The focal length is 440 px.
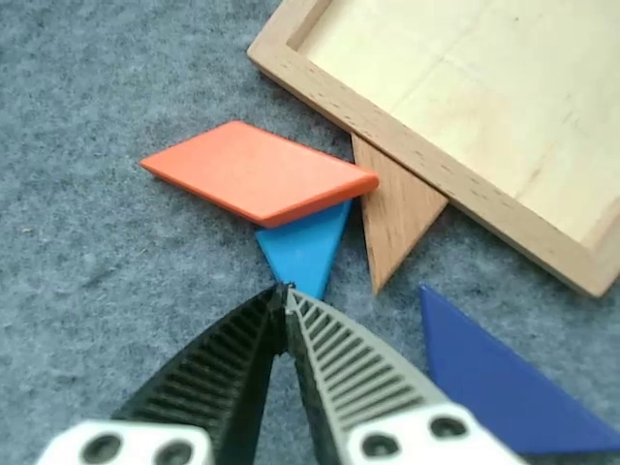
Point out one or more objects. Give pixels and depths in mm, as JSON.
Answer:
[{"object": "dark blue triangle", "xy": [483, 374], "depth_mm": 114}, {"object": "light blue triangle", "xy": [305, 247], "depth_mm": 124}, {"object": "wood-coloured triangle", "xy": [397, 207], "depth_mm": 120}, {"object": "orange parallelogram", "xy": [257, 172], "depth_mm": 122}]

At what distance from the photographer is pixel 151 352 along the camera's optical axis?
0.454ft

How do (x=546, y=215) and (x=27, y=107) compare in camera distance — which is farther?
(x=27, y=107)

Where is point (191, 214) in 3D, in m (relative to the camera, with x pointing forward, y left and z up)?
(0.140, 0.038, 0.005)

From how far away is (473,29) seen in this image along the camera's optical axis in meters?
0.13

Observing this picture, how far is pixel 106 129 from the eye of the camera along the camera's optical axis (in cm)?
14.6

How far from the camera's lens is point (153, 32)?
0.477ft

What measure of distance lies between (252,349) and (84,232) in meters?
0.08

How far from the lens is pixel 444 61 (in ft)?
0.42

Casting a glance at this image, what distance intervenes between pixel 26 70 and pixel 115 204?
0.195ft

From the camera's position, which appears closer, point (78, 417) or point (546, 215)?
point (546, 215)

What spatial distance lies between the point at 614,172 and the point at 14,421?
199 millimetres

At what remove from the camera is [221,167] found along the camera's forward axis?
0.12m

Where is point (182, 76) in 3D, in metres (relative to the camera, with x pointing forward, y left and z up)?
(0.143, 0.041, 0.051)

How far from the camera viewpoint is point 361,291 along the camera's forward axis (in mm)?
130

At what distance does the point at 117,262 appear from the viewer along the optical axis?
5.60 inches

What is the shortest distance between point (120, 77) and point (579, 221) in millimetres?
147
